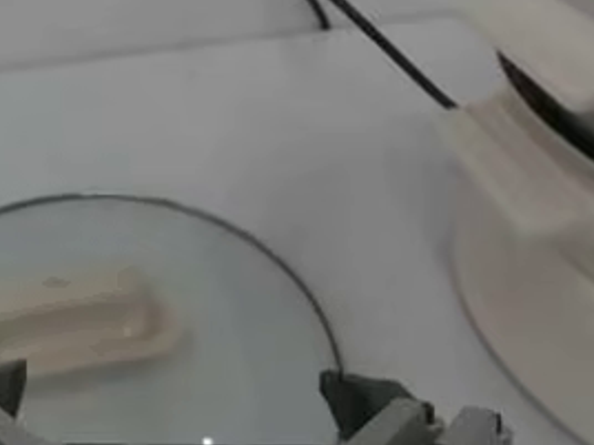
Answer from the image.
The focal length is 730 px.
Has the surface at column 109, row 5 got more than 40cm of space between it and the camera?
yes
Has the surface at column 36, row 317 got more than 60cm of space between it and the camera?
no
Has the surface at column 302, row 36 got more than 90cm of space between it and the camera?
no
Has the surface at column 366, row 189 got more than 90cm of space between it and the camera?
no
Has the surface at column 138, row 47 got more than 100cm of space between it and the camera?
no
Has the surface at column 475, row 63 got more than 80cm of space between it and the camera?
no
